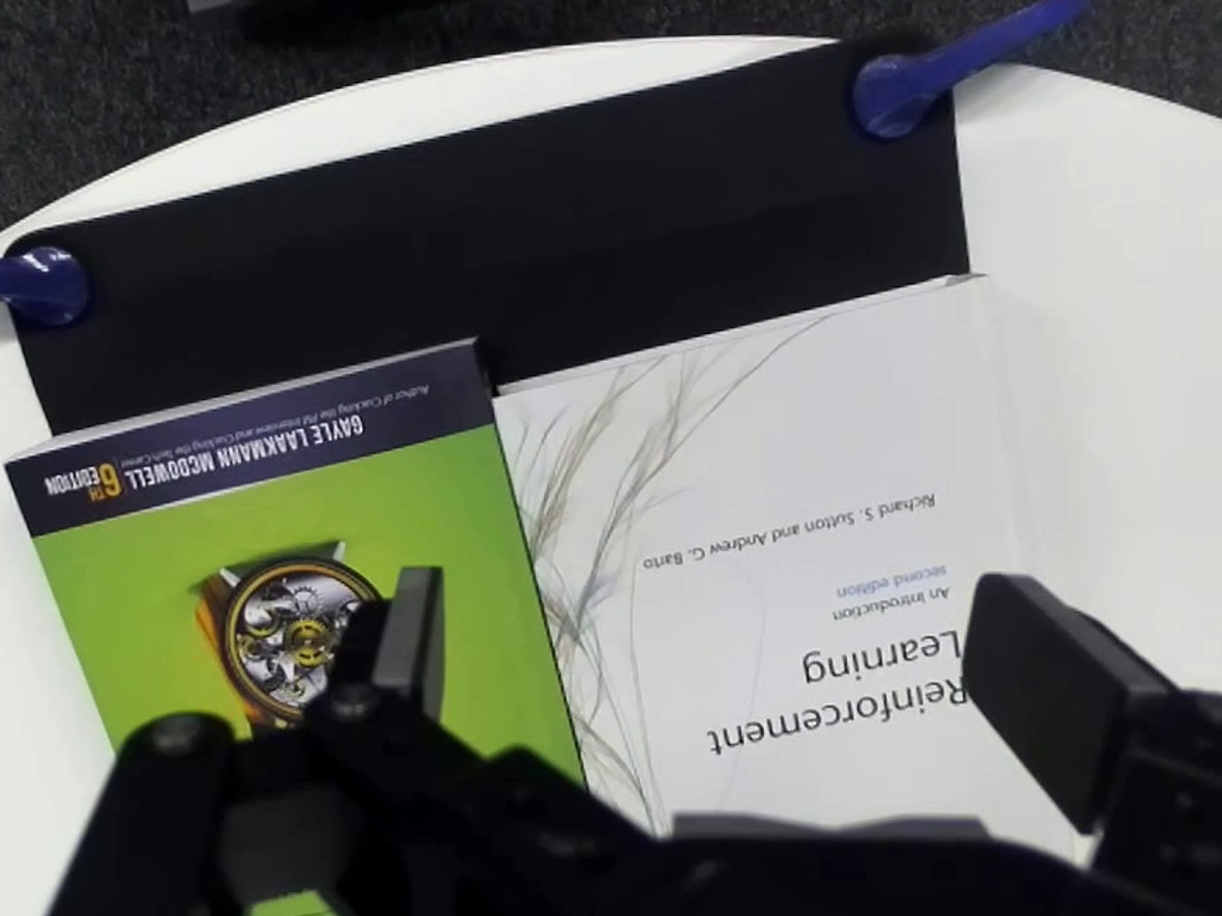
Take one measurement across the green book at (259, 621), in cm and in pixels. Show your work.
Real span ≈ 17.2 cm
Opposite edges: (82, 664), (527, 558)
Span in pixels = sqrt((527 - 82)^2 + (664 - 558)^2) = 457 px
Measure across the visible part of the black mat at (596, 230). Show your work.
Real span ≈ 37.2 cm
Opposite edges: (27, 364), (954, 146)
Span in pixels = sqrt((954 - 27)^2 + (364 - 146)^2) = 952 px
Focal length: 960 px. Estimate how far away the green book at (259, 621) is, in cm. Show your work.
Depth = focal length * real span / span in pixels = 960 * 17.2 / 457 = 36.1 cm
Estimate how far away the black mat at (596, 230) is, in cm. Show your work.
Depth = focal length * real span / span in pixels = 960 * 37.2 / 952 = 37.5 cm
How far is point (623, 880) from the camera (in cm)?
8.1
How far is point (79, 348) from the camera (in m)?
0.388
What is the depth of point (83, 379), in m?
0.390
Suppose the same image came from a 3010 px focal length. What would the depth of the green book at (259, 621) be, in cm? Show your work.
Depth = focal length * real span / span in pixels = 3010 * 17.2 / 457 = 113.3 cm
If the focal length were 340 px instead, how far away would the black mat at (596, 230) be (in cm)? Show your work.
Depth = focal length * real span / span in pixels = 340 * 37.2 / 952 = 13.3 cm
